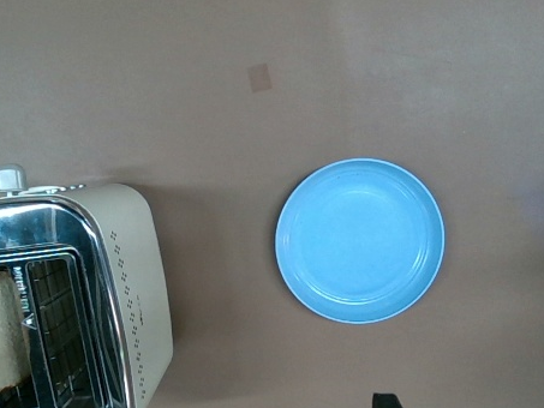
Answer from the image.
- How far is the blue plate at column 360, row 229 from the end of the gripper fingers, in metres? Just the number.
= 0.419
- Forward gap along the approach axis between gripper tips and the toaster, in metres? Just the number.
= 0.230
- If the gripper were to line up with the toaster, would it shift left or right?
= left
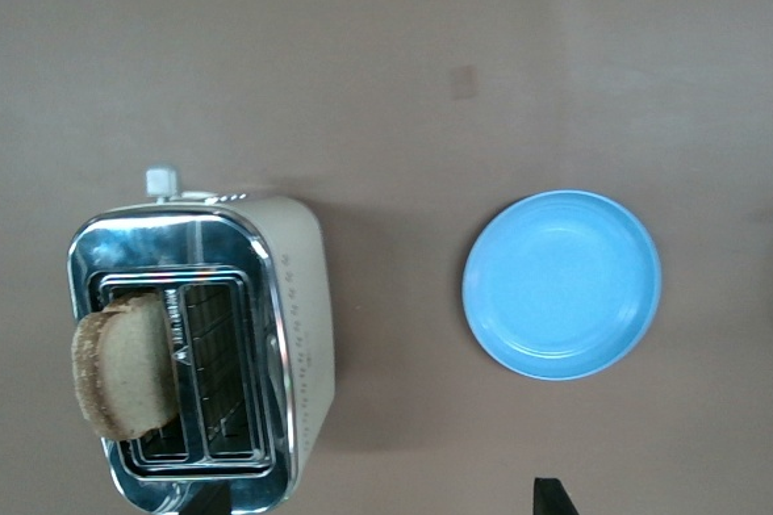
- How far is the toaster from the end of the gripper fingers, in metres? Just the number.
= 0.237
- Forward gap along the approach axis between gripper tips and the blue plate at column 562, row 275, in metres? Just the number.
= 0.372
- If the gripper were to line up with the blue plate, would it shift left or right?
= right
